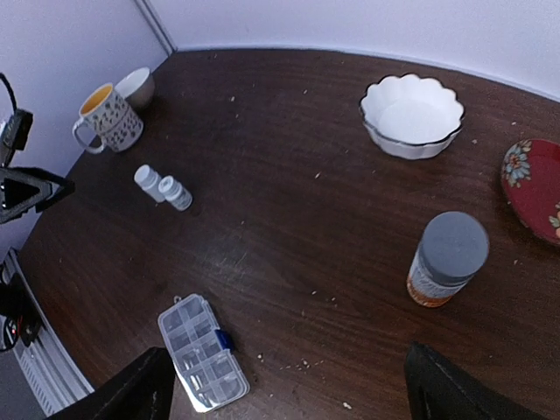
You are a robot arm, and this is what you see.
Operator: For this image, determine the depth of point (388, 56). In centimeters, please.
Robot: approx. 48.1 centimeters
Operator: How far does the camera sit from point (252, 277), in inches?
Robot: approx. 13.2 inches
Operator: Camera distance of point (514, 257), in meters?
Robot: approx. 0.258 meters
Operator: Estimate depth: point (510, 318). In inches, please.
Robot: approx. 9.0 inches
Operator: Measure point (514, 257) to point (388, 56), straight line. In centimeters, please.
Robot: approx. 40.9 centimeters
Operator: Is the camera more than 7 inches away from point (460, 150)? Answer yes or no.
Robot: yes
